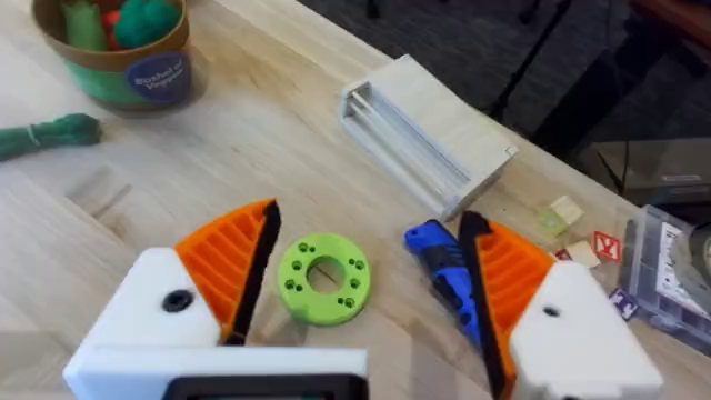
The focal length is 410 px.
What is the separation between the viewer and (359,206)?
1.478ft

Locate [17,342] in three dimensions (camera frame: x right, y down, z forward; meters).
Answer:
(-0.281, 0.122, 0.332)

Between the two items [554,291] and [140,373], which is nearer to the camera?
[140,373]

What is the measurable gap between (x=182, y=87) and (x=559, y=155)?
146.3 centimetres

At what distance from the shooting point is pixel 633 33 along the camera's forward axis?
1.165 meters

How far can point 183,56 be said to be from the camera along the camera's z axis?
1.427ft

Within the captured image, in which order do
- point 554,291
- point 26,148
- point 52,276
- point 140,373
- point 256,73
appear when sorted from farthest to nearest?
point 256,73
point 26,148
point 52,276
point 554,291
point 140,373

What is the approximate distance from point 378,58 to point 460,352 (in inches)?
15.75

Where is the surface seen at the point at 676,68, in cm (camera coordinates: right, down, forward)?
(173.8, -69.2, 223.5)

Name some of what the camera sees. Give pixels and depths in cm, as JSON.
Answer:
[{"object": "blue screwdriver", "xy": [444, 272], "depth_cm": 39.0}, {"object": "lime disc", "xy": [323, 277], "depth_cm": 40.2}]

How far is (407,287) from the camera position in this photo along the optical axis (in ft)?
1.353

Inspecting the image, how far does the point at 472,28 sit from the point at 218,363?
7.505 ft

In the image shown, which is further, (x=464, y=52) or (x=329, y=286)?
(x=464, y=52)

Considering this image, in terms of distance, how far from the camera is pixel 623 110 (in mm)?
1967

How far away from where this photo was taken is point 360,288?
38.3 centimetres

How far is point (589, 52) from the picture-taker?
7.226 ft

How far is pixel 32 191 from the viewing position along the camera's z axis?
396mm

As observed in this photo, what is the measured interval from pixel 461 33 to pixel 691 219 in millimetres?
1329
